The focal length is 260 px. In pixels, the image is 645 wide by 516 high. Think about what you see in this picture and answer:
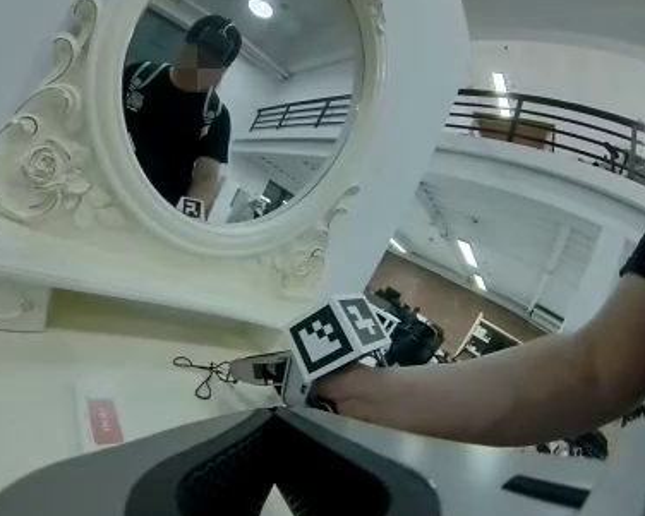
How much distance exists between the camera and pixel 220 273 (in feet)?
1.533

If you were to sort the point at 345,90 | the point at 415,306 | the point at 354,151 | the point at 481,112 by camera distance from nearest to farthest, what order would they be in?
1. the point at 354,151
2. the point at 481,112
3. the point at 345,90
4. the point at 415,306

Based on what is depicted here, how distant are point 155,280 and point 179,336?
0.117 m

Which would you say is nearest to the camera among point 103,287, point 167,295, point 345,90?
point 103,287

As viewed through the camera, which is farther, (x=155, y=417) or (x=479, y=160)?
(x=479, y=160)

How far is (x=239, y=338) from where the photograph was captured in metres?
0.498

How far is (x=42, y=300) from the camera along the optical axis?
0.186 metres

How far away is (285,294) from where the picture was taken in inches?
23.60

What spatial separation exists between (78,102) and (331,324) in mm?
417

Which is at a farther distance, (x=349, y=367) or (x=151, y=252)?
(x=151, y=252)

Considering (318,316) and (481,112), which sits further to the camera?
(481,112)

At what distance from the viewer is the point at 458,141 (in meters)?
2.670

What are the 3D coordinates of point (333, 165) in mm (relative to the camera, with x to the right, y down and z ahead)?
(29, -210, 588)

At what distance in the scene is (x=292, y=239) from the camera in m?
0.550

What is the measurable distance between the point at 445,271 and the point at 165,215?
532.2 centimetres

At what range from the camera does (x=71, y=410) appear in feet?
0.476

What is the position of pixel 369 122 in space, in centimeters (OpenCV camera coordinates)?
(11.5, -31.1, 58.3)

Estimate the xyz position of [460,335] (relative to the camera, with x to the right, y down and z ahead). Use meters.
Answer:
(2.639, 1.381, 4.660)

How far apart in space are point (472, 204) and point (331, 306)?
376.2cm

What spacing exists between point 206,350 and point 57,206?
1.070 feet

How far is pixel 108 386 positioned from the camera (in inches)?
7.91

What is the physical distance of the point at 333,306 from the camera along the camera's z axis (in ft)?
0.827
